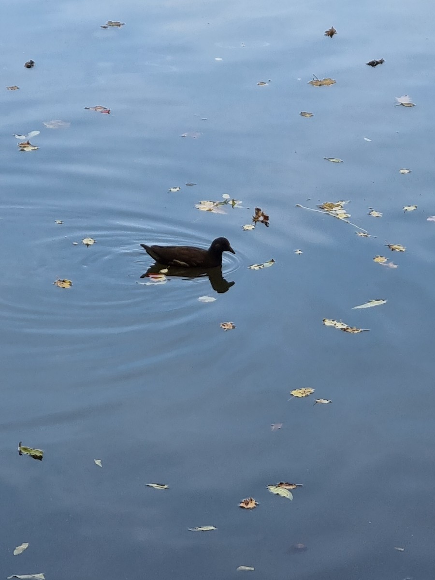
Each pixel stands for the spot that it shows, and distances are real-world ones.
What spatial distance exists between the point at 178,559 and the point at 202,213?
18.8 ft

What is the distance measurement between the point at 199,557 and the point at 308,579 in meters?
0.69

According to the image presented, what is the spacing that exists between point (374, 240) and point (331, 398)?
314cm

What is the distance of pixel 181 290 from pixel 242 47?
26.1 ft

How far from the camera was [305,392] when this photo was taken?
7.24 m

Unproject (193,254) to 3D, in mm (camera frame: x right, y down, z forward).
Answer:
(-268, -384, 9578)

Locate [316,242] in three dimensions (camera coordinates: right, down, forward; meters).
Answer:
(1.12, -0.54, 9.91)

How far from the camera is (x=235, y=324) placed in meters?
8.34

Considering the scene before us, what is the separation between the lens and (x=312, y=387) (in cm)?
733

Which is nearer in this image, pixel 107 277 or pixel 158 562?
pixel 158 562

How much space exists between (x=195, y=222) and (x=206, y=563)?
18.4 feet

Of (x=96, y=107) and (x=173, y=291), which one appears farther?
(x=96, y=107)

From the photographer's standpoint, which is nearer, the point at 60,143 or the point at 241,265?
the point at 241,265

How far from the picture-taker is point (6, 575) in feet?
17.3

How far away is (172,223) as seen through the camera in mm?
10391

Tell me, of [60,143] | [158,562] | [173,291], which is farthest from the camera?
[60,143]

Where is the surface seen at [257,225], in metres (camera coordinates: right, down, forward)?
(0.47, -0.77, 10.36)

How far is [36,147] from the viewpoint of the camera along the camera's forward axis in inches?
466

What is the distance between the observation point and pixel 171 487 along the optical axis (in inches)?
241

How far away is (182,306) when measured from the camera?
8.79m

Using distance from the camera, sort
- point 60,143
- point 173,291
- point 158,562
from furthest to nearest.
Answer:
1. point 60,143
2. point 173,291
3. point 158,562

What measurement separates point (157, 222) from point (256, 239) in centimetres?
120

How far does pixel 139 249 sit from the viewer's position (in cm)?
991
